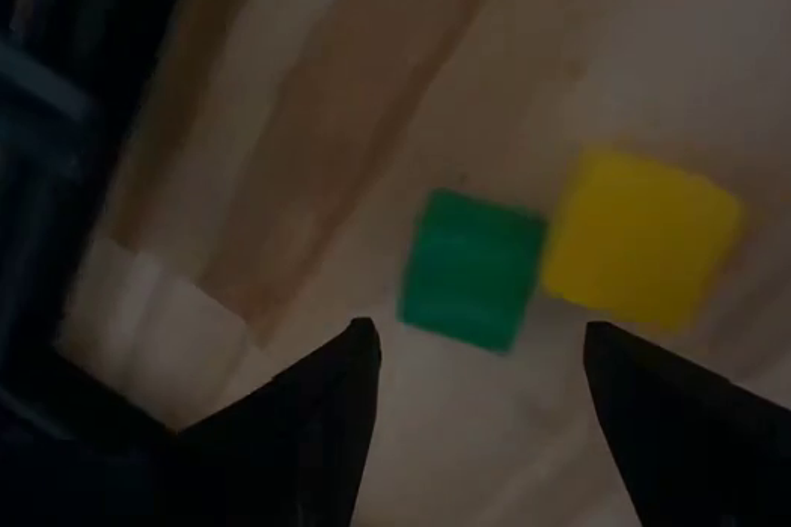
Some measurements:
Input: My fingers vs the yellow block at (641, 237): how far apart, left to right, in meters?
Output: 0.026 right
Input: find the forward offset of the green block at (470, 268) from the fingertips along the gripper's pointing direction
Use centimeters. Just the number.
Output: 0.7
